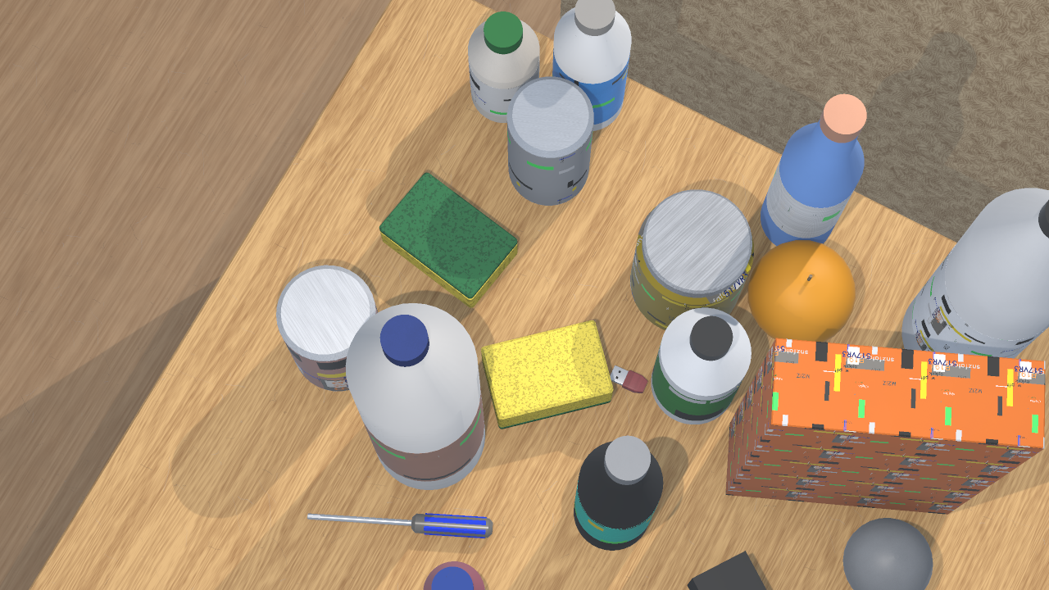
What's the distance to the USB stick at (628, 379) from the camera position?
1.4 meters
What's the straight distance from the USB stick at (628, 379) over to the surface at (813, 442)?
0.3 meters
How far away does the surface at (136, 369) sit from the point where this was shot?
2.3 meters
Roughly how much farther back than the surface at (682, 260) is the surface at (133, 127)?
1.1 meters
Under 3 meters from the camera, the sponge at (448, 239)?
yes
